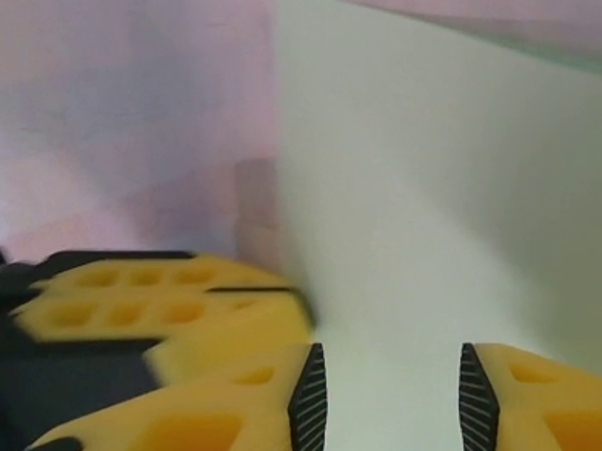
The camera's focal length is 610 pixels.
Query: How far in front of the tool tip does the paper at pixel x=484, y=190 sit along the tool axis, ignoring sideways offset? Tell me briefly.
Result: 0.025 m forward.
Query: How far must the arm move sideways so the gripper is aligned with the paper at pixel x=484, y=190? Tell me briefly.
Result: 0.016 m to the right or so.
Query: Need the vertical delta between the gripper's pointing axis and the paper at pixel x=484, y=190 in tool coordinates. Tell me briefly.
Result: Roughly 0.018 m up.
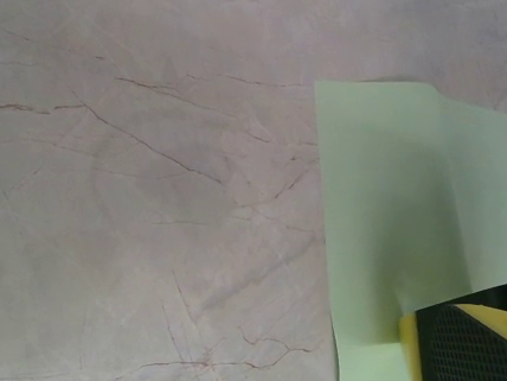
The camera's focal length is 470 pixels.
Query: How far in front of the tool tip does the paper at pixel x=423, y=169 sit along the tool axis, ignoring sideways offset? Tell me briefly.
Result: 0.146 m forward.
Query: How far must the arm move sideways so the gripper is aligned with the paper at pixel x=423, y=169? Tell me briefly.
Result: 0.115 m to the right or so.
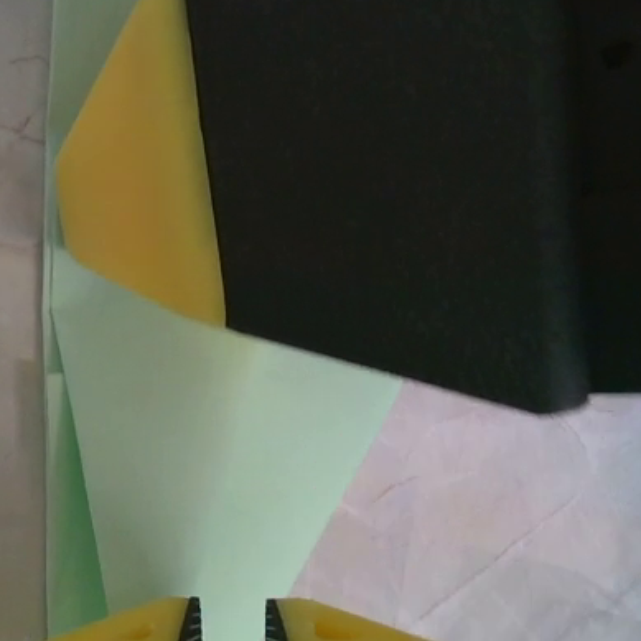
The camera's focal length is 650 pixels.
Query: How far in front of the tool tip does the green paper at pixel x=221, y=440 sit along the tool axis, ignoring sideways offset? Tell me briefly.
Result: 0.039 m forward.
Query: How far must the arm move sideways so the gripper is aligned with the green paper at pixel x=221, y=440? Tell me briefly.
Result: 0.002 m to the left or so.
